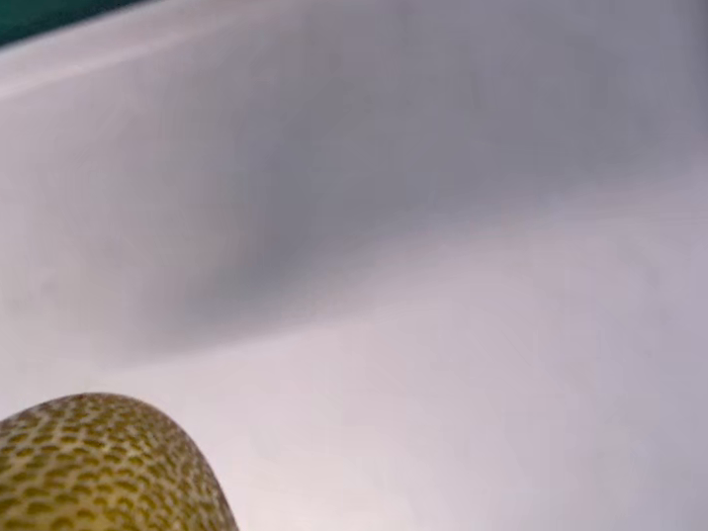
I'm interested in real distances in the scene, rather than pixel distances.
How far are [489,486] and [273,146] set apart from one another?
0.399ft

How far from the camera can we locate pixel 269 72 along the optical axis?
8.27 inches

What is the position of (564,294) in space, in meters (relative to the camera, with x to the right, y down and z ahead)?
(0.061, 0.009, 0.215)

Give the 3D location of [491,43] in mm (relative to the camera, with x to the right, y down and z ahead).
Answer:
(38, -60, 212)

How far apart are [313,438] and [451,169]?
90mm

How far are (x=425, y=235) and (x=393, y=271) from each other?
14 mm

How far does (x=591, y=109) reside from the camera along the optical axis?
21.3 centimetres

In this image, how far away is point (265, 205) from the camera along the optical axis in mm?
212

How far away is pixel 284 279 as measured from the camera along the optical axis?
213mm

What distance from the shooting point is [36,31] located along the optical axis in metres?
0.21

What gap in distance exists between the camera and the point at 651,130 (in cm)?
21.4

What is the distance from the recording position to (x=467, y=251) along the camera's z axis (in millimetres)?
214

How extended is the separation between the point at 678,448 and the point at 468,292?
0.08 meters

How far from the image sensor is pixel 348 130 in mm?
212

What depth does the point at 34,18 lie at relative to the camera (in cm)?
21.0

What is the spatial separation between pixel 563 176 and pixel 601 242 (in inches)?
0.86

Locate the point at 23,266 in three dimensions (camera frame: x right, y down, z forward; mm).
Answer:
(-113, 0, 212)

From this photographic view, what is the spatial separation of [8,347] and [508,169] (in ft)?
0.56
